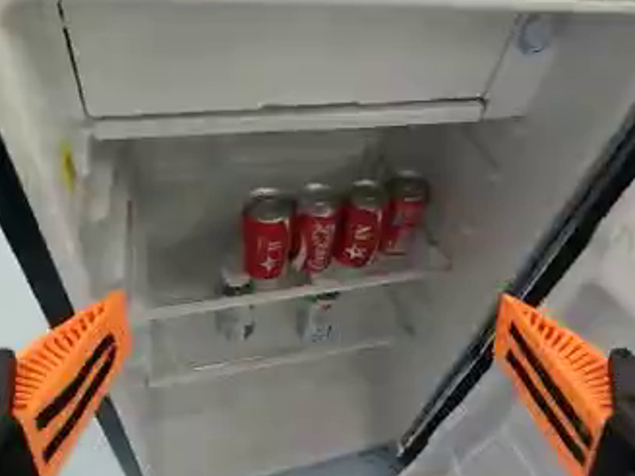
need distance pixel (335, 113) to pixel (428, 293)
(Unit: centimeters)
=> Looks like 36.3 centimeters.
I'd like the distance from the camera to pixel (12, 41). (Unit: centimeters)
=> It's about 20.9 centimeters away.
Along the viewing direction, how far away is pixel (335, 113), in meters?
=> Depth: 0.384 meters.
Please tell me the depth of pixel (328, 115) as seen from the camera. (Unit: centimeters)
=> Around 38.3 centimeters.
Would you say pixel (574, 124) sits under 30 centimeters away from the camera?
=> No.
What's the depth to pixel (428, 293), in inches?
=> About 26.1 inches from the camera.
